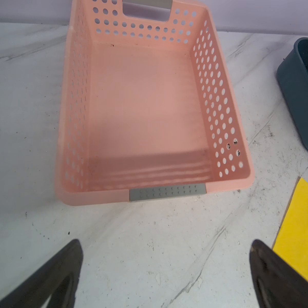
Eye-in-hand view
Give me the depth of the pink basket at column 147, row 106. Use centimeters. Roughly is fine. Say it as you would aloud.
=> thirty centimetres
The gripper should point straight at the pink basket at column 147, row 106. How far must it move in each in-plane direction? Use centimeters. Roughly is fine. Say it as you would aloud.
=> left three centimetres, up two centimetres
